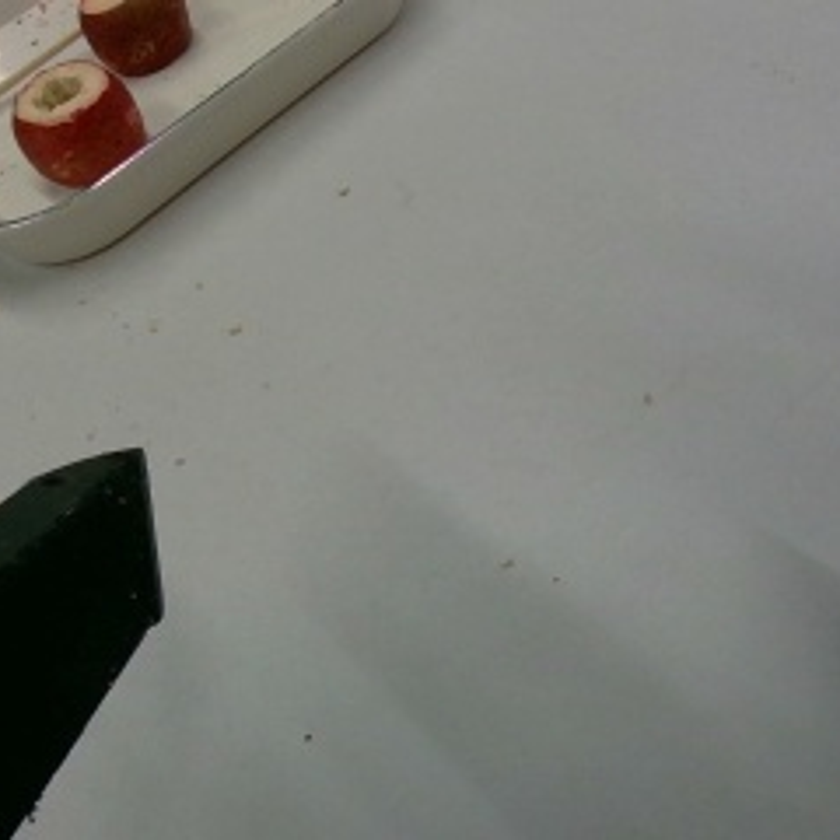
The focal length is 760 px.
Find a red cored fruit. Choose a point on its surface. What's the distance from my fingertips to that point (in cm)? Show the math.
Where the fingertips would meet: at (509, 477), depth ≈ 11.2 cm
Red cored fruit: at (78, 117), depth ≈ 18.1 cm
Forward = object depth - fingertip depth = 18.1 - 11.2 = 6.9 cm
Right of the fingertips ≈ -9.8 cm
Down from the fingertips ≈ -8.1 cm
Total distance = sqrt(forward^2 + right^2 + down^2) = sqrt(6.9^2 + (-9.8)^2 + (-8.1)^2) = 14.5 cm
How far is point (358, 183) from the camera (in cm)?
18.1
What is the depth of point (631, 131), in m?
0.172
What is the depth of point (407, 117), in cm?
19.1
